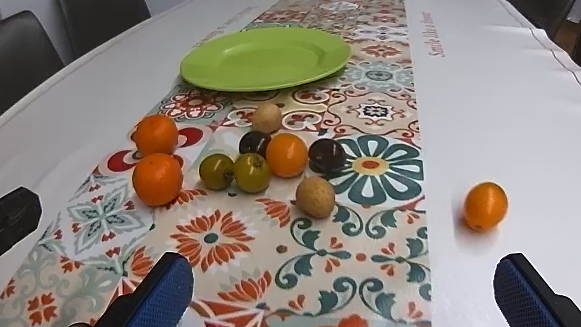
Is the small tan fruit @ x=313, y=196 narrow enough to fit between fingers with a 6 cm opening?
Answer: yes
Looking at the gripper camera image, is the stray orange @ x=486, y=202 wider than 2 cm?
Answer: yes
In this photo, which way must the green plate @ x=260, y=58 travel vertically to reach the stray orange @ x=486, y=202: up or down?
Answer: down
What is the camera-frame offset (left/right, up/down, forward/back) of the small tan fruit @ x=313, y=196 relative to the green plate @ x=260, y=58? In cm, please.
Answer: right by 9.3 cm, down by 15.1 cm, back by 24.2 cm
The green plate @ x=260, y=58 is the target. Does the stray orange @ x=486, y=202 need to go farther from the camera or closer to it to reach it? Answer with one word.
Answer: farther
